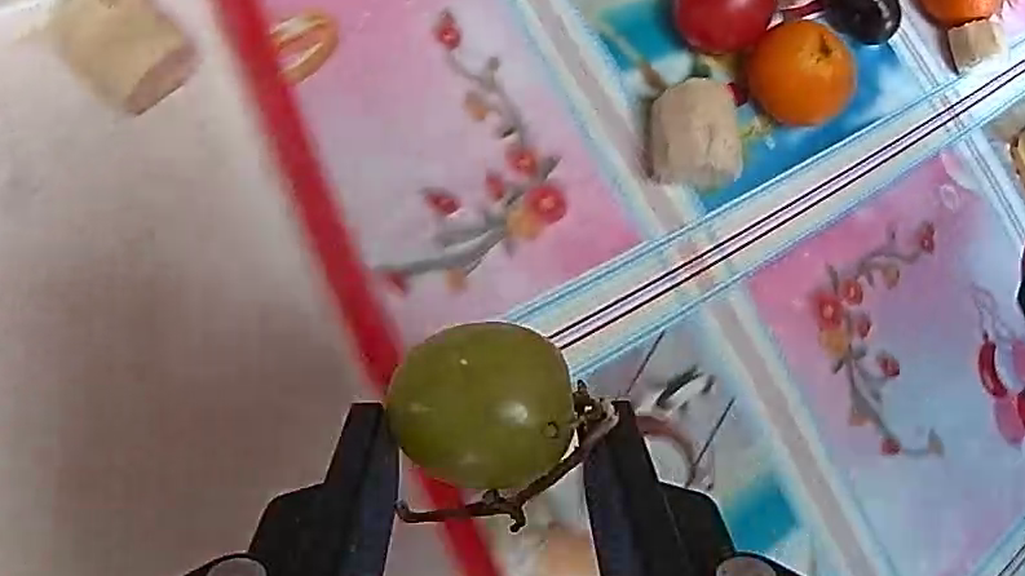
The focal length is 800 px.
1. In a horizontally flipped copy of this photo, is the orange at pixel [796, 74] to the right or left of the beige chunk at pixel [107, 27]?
left
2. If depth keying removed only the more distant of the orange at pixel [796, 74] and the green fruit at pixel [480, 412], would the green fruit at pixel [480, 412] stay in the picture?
yes
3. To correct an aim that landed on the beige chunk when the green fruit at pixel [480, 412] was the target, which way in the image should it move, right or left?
right
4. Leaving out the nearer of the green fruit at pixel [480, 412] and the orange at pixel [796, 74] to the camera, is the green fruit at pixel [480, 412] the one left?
no
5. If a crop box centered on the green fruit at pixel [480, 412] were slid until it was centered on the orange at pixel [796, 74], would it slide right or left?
right
